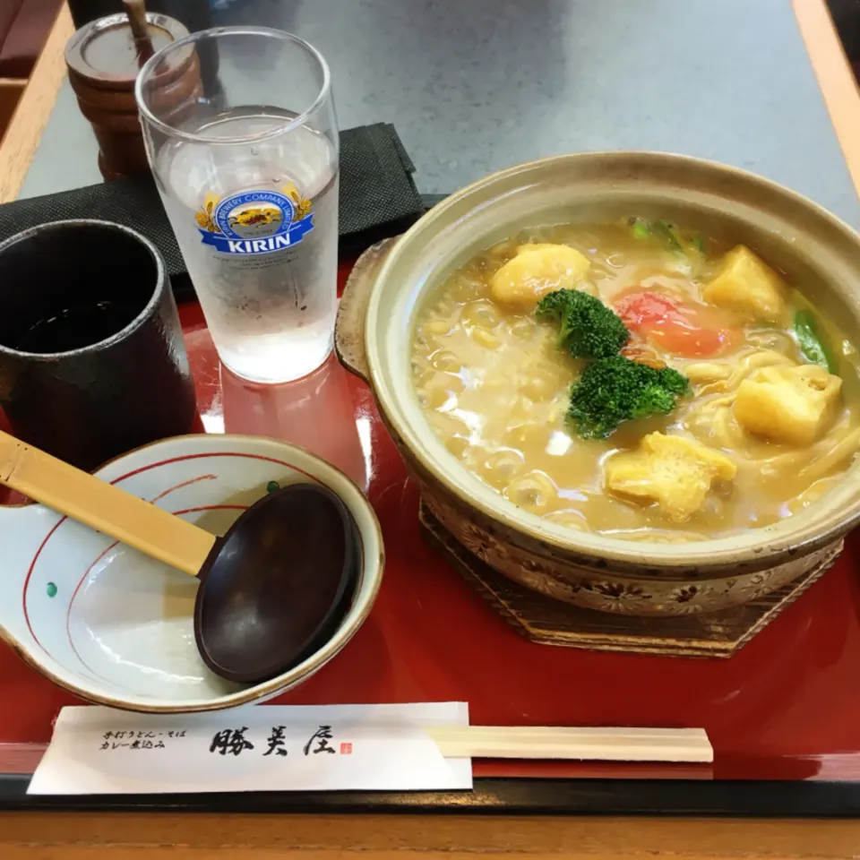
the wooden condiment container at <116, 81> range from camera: 0.57 m
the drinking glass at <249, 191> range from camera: 0.48 m
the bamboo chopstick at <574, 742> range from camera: 0.43 m
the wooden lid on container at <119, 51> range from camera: 0.59 m
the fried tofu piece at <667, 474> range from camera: 0.44 m
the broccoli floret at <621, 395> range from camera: 0.46 m
